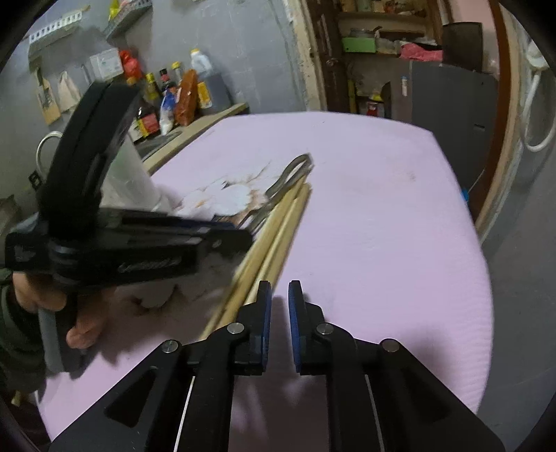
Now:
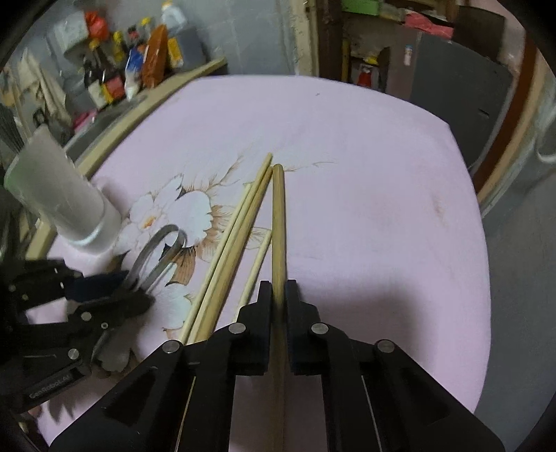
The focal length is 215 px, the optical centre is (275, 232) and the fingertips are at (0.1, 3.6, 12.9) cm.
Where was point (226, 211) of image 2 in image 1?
[262, 192]
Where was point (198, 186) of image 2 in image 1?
[239, 181]
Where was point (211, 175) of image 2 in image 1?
[248, 174]
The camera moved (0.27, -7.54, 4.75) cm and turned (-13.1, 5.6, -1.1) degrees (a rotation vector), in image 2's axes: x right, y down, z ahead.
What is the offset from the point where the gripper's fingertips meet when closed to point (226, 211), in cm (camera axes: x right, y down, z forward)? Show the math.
Same point in image 1: (262, 192)
Lens distortion: small
Without the rotation = (262, 192) rotated by (13.1, -5.6, 1.1) degrees = (240, 137)
Disparity in y = 137 − 211 = -74 px
Pixels from centre = 137 − 232 = -95 px
Depth = (focal length × move down − pixels from centre × move ahead) / disparity = (215 × (-7.54) − (-95) × 4.75) / (-74) = (-1621.1 − (-451.25)) / (-74) = -1169.85 / (-74) = 15.8 cm
Right of the camera = (x − centre x) × depth / focal length = (226 − 275) × 15.8 / 215 = -3.6 cm
Down from the camera = (y − centre y) × depth / focal length = (211 − 232) × 15.8 / 215 = -1.5 cm
From the fingertips = (right, down, depth) − fingertips = (-3.6, -1.5, 15.8) − (0.1, 3.6, 12.9) = (-3.7, -5.1, 2.9) cm
Between the fingers? no
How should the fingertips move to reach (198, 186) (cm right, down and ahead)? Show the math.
Same point in image 1: (239, 181)
Lens distortion: small
Without the rotation = (239, 181) rotated by (13.1, -5.6, 1.1) degrees = (214, 122)
Disparity in y = 122 − 186 = -64 px
Pixels from centre = 122 − 232 = -110 px
Depth = (focal length × move down − pixels from centre × move ahead) / disparity = (215 × (-7.54) − (-110) × 4.75) / (-64) = (-1621.1 − (-522.5)) / (-64) = -1098.6 / (-64) = 17.2 cm
Right of the camera ≈ -6.6 cm
Down from the camera ≈ -3.9 cm
From the fingertips = (right, down, depth) − fingertips = (-6.6, -3.9, 17.2) − (0.1, 3.6, 12.9) = (-6.7, -7.5, 4.3) cm
Between the fingers? no
